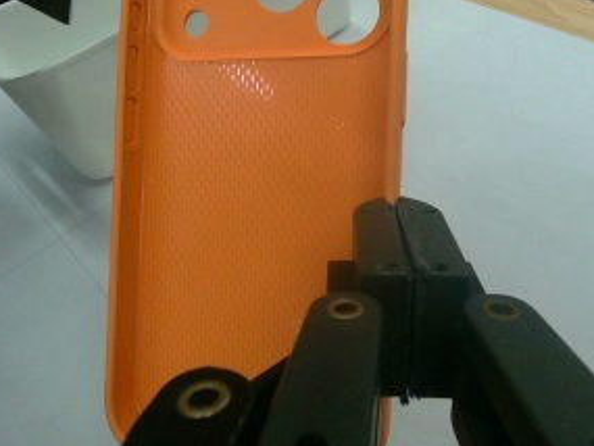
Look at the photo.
How far does the tray located at (x=67, y=80) lie from the point of view of this shot (centimetres)? Number only.
27.5

How far does the case located at (x=255, y=205) lie from the point of view of this shot (centimetres)? Number only.
11.2

How far does the surface at (x=209, y=146) lie from the point of view of this shot (centimetres)? Number only.
11.5

How far does the surface at (x=76, y=255) lie from the point of view of this shot (centimetres)? Number only.
30.5

